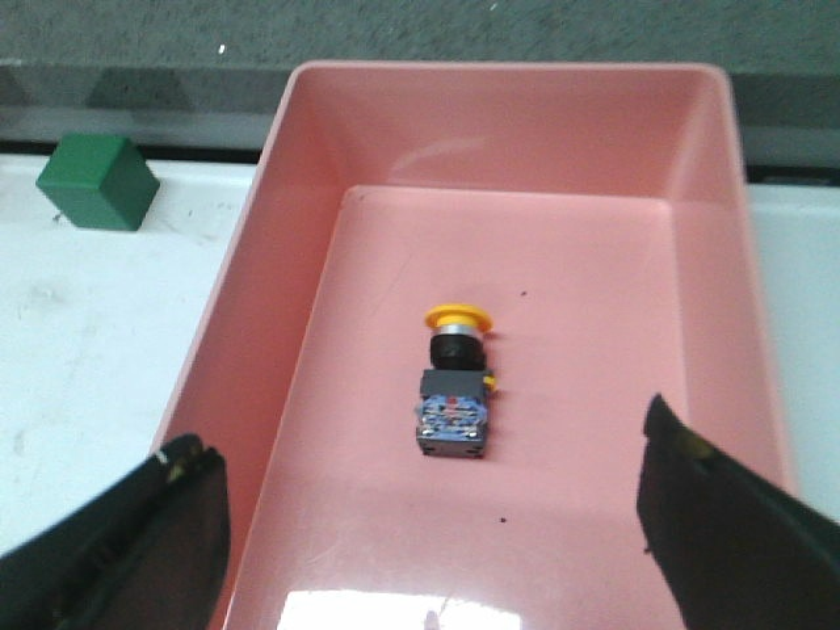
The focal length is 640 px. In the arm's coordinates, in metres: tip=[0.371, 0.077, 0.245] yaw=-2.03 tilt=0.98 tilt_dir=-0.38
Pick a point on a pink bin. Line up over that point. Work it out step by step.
Pink bin: at (565, 197)
Going straight down, the gripper lands: below the picture
Error right in the picture ≈ 0.070 m
Error up in the picture ≈ 0.261 m
Picture right, in the arm's axes = (cos(yaw), sin(yaw)) = (cos(-2.03), sin(-2.03)) = (-0.443, -0.896)
Picture up, in the arm's axes = (-sin(yaw), cos(yaw)) = (0.896, -0.443)
Move = error right · picture right + error up · picture up = 0.070 · (-0.443, -0.896) + 0.261 · (0.896, -0.443) = (0.203, -0.178) m
New position = tip + move = (0.371, 0.077) + (0.203, -0.178) = (0.574, -0.101) m
Length of the move = √(0.203² + (-0.178)²) = 0.270 m
Lined up already (within 0.02 m)? 0.270 ≥ 0.02, so no
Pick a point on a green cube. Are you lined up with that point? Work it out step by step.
Green cube: at (97, 180)
Going straight down, the gripper lands: below the picture
Error right in the picture ≈ -0.230 m
Error up in the picture ≈ 0.268 m
Picture right, in the arm's axes = (cos(yaw), sin(yaw)) = (cos(-2.03), sin(-2.03)) = (-0.443, -0.896)
Picture up, in the arm's axes = (-sin(yaw), cos(yaw)) = (0.896, -0.443)
Move = error right · picture right + error up · picture up = -0.230 · (-0.443, -0.896) + 0.268 · (0.896, -0.443) = (0.342, 0.087) m
New position = tip + move = (0.371, 0.077) + (0.342, 0.087) = (0.713, 0.164) m
Length of the move = √(0.342² + 0.087²) = 0.353 m
Lined up (within 0.02 m)? 0.353 ≥ 0.02, so no
